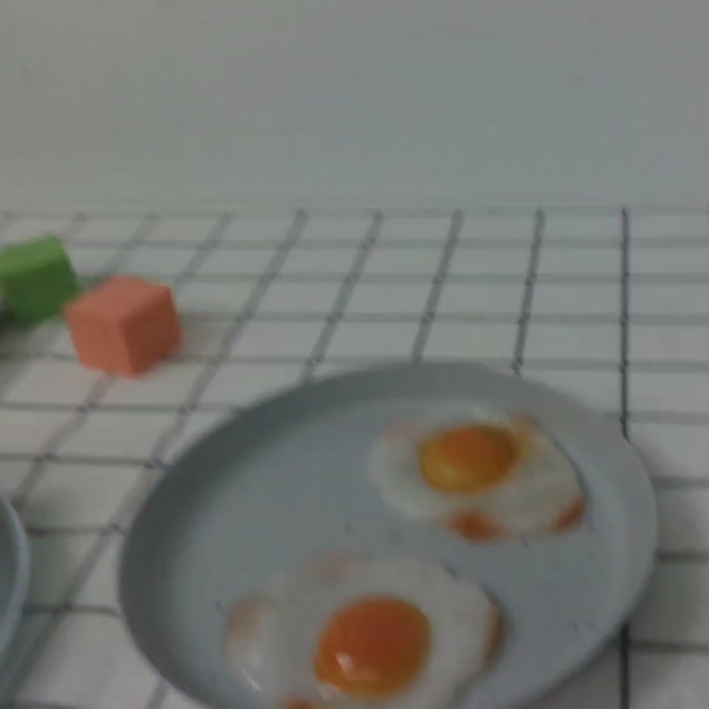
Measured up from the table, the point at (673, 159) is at 2.3 cm.
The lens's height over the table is 26.1 cm.
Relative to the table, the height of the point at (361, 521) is 0.0 cm.
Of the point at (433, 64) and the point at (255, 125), the point at (255, 125) is lower.
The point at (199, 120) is 5.6 cm above the table.
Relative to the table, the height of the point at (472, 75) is 7.7 cm.
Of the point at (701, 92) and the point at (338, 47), the point at (338, 47) is higher.
